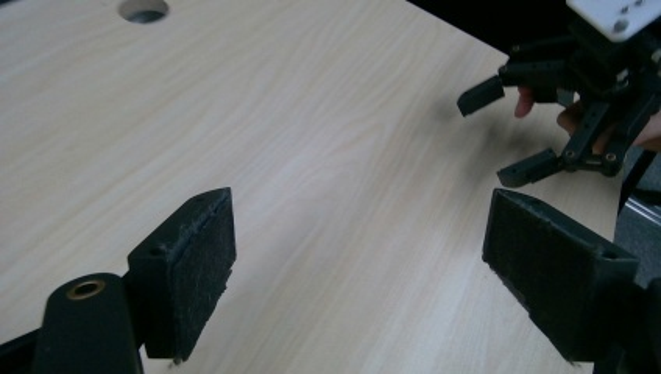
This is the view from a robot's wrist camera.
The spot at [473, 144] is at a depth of 13.4 inches.
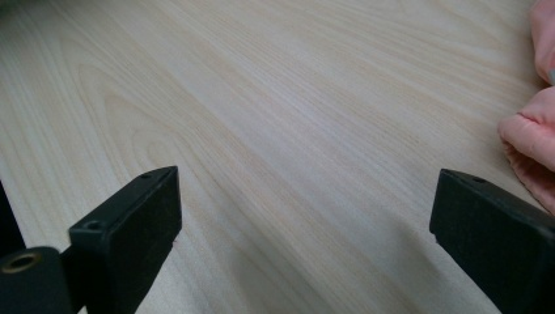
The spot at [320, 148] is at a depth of 5.3 inches.
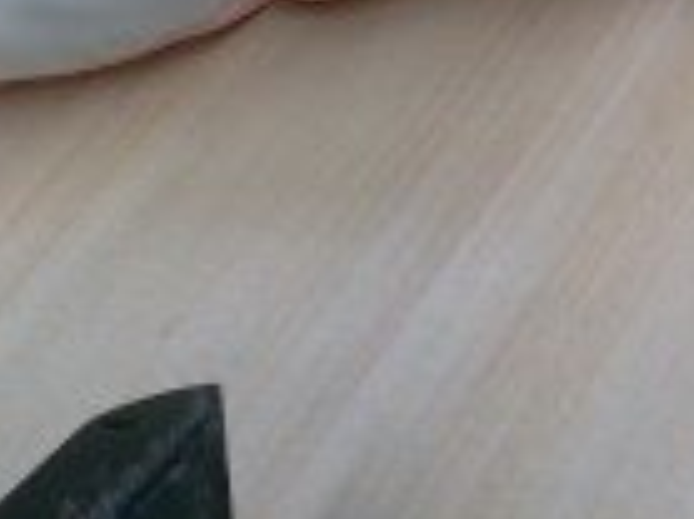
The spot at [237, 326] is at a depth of 5.1 inches.
